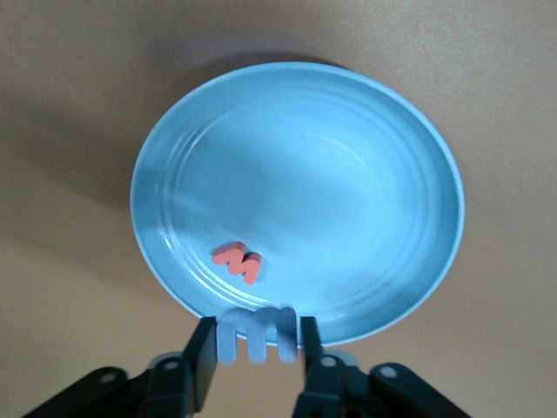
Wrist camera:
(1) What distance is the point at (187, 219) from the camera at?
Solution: around 22.4 centimetres
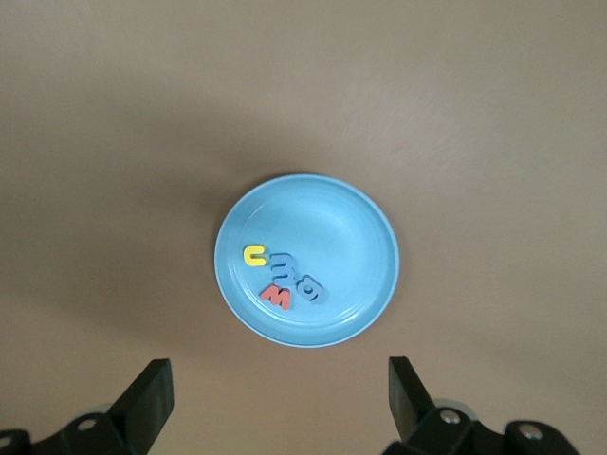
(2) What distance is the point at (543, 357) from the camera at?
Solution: around 43.0 centimetres
